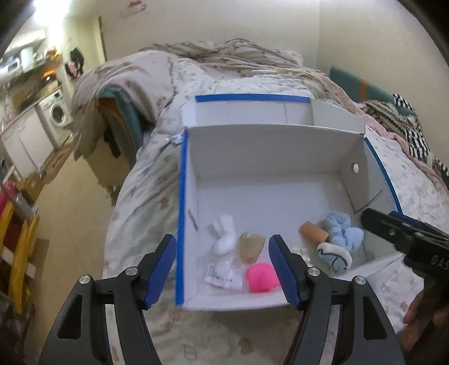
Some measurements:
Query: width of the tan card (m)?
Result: 0.039 m.
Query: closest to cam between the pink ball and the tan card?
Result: The pink ball.
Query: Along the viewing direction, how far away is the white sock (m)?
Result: 0.268 m.
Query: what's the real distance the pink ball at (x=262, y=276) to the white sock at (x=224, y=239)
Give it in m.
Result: 0.086 m.
